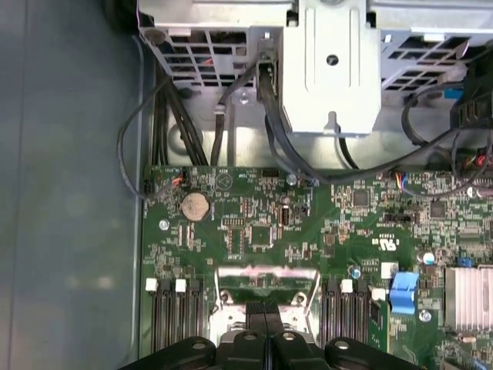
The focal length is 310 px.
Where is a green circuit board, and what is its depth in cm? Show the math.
Pixel: (247, 233)
Edge pixels: (141, 260), (443, 272)
Size in the image = sqrt((443 - 141)**2 + (272 - 260)**2) = 302 px
Actual size ~ 22.5 cm
Distance = focal length * actual size / size in the image = 310 * 22.5 / 302 = 23.1 cm
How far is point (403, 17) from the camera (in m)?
0.152
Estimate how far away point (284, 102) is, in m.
0.148
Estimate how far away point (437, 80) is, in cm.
21.3
